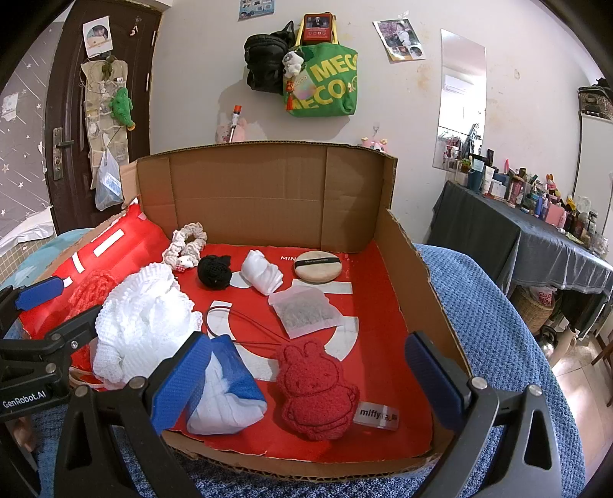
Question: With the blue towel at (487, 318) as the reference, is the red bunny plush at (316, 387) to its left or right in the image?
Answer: left

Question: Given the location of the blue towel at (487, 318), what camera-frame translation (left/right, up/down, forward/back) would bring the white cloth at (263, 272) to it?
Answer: 25.1 cm to the right, 5.4 cm down, 2.9 cm back

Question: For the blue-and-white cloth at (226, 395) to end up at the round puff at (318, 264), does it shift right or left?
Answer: right

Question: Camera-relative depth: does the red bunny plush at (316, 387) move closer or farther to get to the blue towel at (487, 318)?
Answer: farther

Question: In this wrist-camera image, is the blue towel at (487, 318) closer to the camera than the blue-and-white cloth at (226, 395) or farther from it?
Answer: farther

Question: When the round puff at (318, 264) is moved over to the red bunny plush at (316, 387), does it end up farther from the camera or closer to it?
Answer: closer

